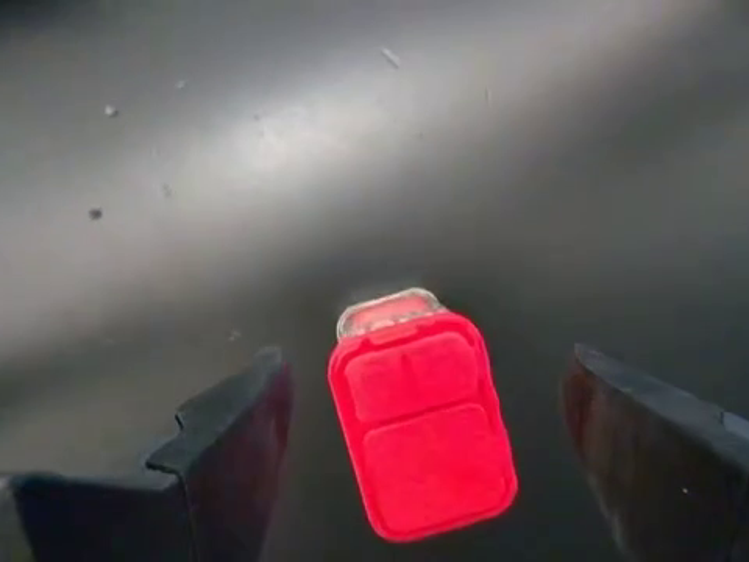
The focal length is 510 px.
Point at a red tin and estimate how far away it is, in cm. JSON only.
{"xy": [420, 420], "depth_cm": 14.6}
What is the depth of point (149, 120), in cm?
21.4
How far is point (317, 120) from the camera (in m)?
0.217
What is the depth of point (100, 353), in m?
0.224
